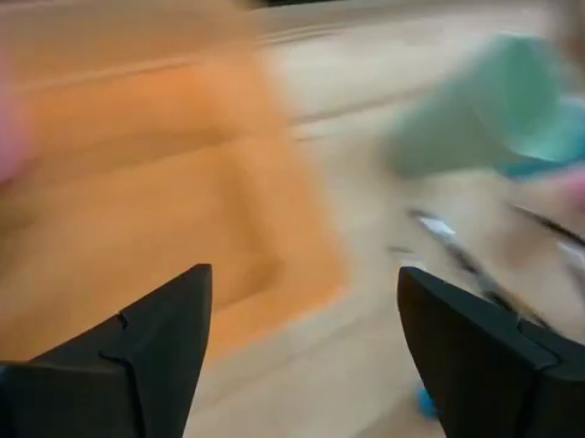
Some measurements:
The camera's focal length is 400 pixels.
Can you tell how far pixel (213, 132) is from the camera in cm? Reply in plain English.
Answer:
Around 26.7 cm.
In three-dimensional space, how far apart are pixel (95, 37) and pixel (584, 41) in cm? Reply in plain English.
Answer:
51.2 cm or so.
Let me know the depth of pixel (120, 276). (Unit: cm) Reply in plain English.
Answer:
About 23.0 cm from the camera.
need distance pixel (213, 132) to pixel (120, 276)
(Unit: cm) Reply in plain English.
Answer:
Roughly 11.3 cm.
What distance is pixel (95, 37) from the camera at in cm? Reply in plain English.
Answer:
The depth is 24.1 cm.
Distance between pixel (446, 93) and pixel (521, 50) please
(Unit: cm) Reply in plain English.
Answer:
Straight line: 5.5 cm.
